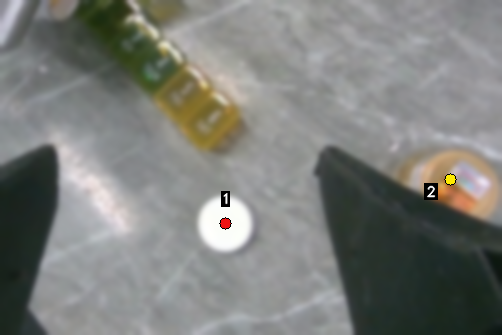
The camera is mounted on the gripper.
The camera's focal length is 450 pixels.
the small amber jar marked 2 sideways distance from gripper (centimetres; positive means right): +13.0
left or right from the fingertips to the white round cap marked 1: right
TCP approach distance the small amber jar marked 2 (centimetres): 3.5
